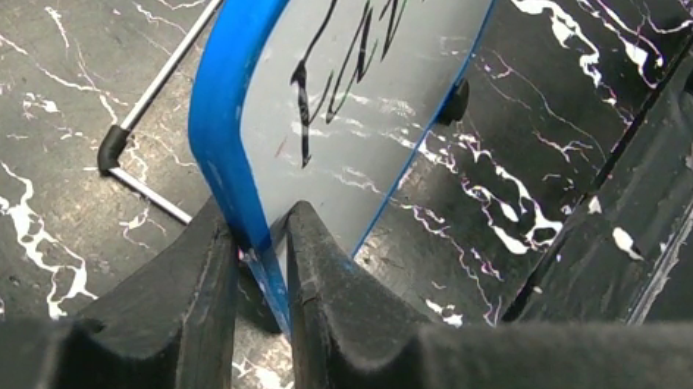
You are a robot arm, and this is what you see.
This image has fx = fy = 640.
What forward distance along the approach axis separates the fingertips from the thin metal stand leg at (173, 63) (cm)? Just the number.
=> 19.2
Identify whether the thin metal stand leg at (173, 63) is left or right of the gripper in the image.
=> left
